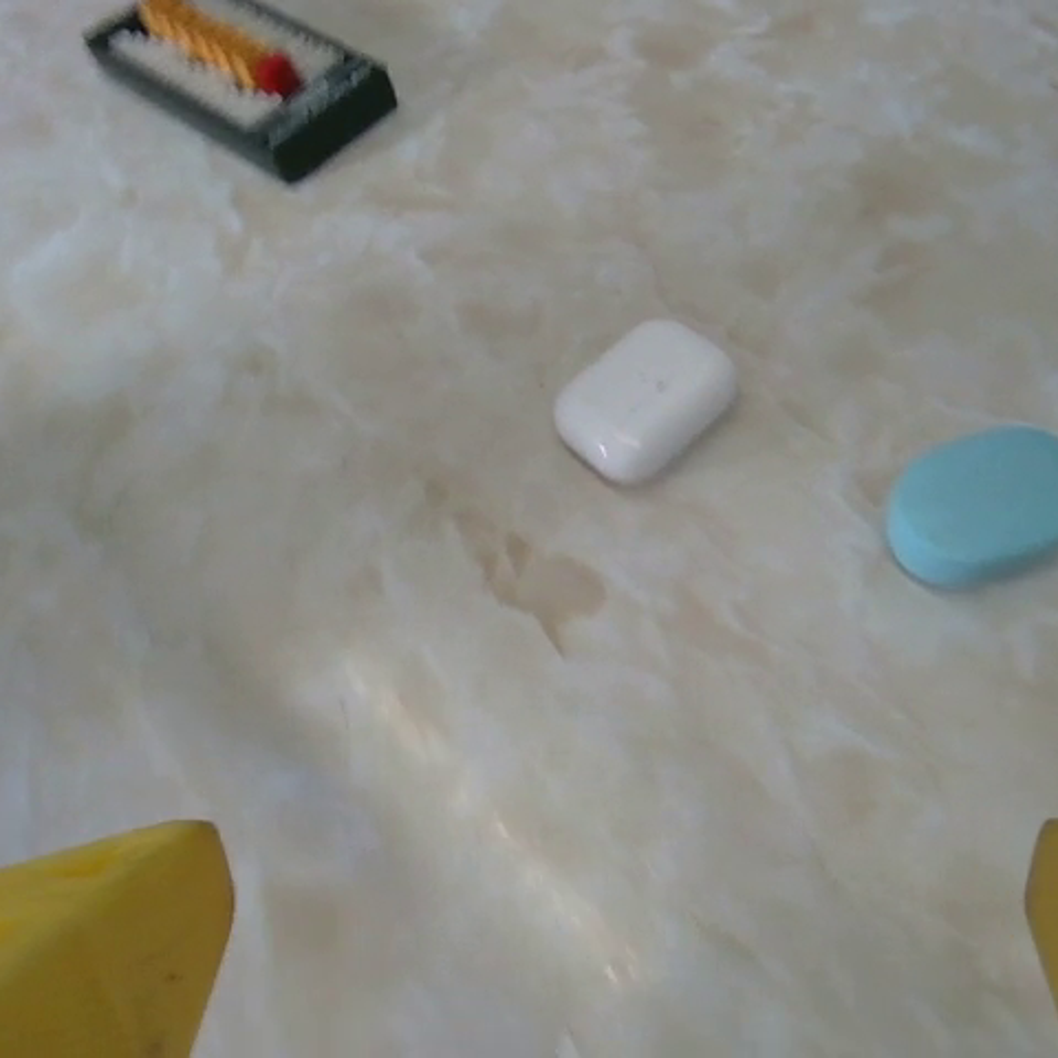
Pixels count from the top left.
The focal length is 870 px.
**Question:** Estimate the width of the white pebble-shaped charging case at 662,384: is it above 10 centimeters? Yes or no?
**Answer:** No.

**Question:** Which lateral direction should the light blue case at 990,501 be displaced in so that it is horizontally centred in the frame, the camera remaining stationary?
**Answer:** Left.

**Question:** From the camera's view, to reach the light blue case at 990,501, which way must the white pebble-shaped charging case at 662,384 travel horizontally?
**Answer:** Right.

